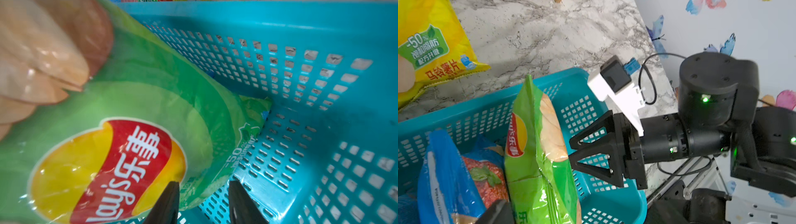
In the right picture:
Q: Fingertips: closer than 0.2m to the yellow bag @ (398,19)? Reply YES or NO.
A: NO.
